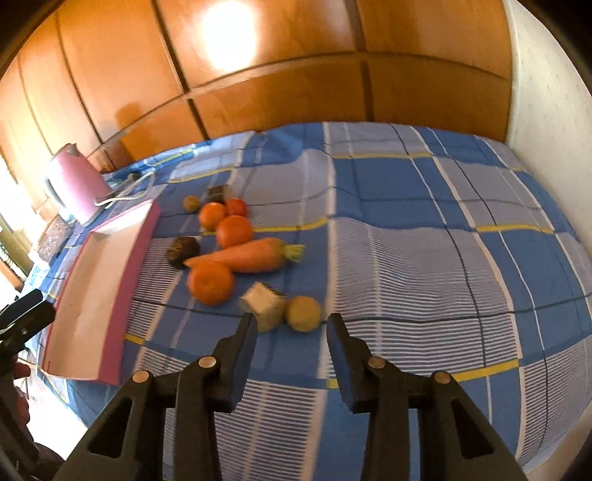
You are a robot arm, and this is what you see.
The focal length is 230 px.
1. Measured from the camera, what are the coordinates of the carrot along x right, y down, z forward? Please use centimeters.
(-4.2, -0.2, 20.5)
